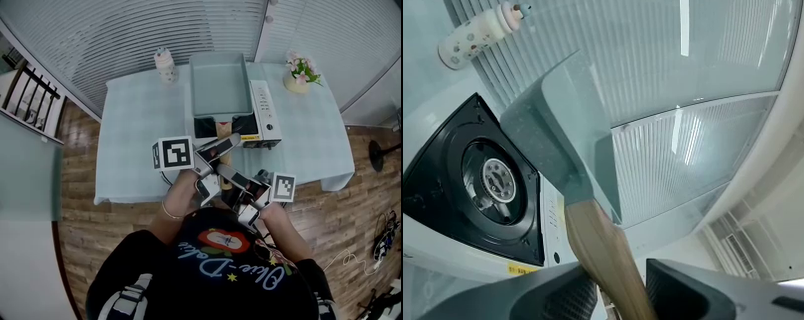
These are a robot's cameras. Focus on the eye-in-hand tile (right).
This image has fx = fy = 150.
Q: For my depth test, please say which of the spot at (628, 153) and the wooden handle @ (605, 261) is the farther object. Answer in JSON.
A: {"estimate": "spot at (628, 153)"}
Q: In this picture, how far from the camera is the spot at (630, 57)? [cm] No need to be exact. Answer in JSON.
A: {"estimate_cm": 45}
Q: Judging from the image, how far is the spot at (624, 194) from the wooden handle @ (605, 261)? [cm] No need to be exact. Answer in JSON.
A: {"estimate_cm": 90}
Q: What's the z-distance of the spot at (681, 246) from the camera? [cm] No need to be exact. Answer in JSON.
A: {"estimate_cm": 281}
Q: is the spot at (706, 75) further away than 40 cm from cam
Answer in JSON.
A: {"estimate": true}
